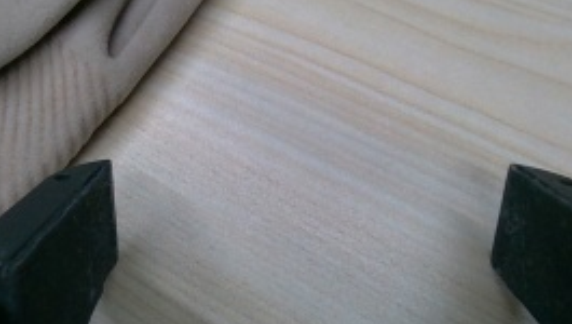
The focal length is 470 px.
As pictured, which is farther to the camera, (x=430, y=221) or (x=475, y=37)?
(x=475, y=37)

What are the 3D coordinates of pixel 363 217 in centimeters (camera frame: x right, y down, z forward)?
(1.8, 1.3, 11.0)

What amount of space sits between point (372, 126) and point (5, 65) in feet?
0.31

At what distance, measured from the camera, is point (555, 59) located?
0.439 feet

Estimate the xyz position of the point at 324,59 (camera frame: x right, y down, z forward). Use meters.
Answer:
(0.011, -0.028, 0.130)

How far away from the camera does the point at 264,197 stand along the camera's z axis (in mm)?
111

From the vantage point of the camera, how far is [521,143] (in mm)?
121

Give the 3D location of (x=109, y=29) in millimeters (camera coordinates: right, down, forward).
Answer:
(-48, -36, 124)

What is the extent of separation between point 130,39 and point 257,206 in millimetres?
59

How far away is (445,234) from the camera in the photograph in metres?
0.11

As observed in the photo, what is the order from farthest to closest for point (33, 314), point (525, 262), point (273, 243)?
point (273, 243)
point (525, 262)
point (33, 314)

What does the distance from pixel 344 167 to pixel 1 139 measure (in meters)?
0.08

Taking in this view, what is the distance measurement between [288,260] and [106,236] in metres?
0.04

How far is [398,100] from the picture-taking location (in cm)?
12.5

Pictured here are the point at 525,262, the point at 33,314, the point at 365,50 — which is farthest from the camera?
the point at 365,50

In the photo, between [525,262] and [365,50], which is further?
[365,50]

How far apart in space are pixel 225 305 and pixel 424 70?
8.1cm

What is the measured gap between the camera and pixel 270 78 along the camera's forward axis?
0.13 meters

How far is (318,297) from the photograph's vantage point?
10.1 centimetres

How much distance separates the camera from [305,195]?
0.11 meters

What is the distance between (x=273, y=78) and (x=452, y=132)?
0.05 metres

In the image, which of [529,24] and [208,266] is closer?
[208,266]

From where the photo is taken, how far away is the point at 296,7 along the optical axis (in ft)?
0.46
